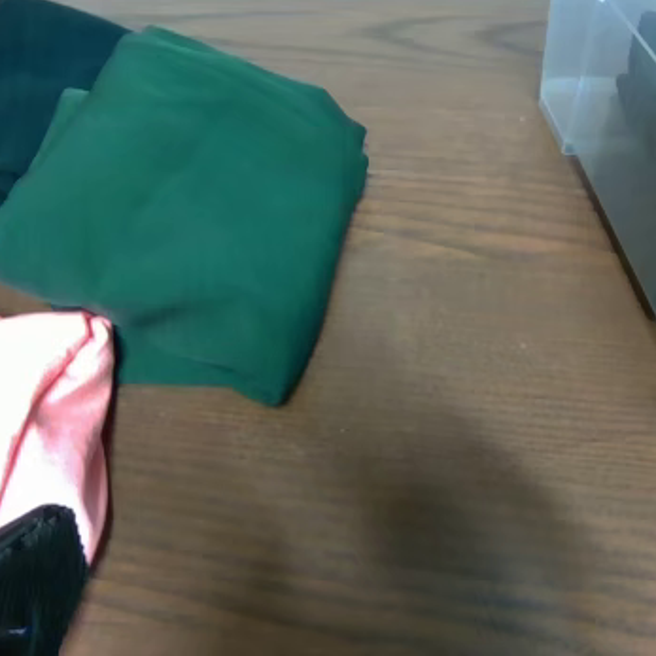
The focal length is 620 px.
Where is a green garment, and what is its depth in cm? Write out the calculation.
Pixel: (171, 222)
Endpoints: (32, 163), (331, 277)
Apparent size = sqrt((331 - 32)^2 + (277 - 163)^2) = 320 px
True size: about 12.5 cm
Distance = focal length * true size / apparent size = 620 * 12.5 / 320 = 24.2 cm
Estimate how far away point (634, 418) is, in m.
0.250
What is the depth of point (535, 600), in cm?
20.5
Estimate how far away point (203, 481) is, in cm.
23.4
